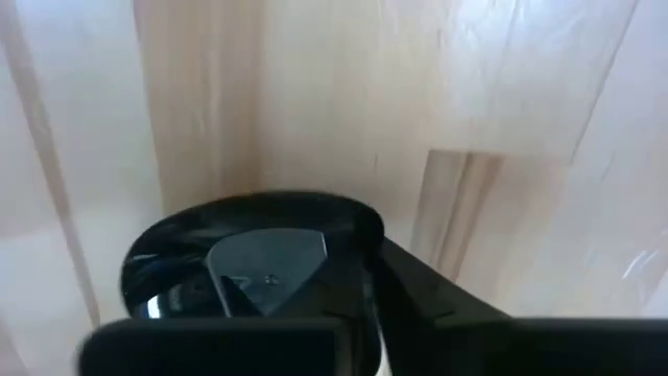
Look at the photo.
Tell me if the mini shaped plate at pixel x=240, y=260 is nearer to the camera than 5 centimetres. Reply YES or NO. NO
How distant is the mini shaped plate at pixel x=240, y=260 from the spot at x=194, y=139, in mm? 43 millimetres
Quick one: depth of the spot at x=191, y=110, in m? 0.108 metres
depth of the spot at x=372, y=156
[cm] 10.7 centimetres
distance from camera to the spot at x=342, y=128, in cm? 10.4 centimetres
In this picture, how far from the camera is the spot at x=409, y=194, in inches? 4.3 inches
